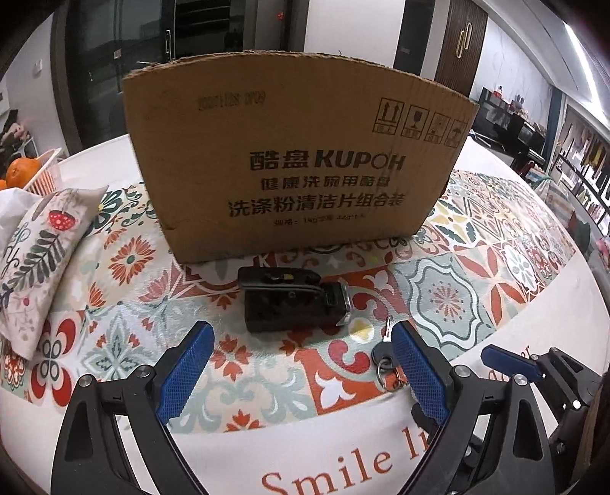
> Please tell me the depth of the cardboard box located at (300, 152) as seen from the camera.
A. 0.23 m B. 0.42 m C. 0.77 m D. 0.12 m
D
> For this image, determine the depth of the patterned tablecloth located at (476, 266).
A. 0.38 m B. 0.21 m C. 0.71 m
B
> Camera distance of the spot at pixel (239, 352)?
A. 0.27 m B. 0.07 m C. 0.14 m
C
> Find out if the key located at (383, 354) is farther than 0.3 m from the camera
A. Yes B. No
B
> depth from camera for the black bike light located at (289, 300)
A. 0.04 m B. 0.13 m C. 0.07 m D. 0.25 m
B
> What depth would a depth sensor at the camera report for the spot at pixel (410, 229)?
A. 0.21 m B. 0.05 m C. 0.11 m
A
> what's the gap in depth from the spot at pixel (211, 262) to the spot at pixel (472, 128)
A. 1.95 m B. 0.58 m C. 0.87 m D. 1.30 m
A
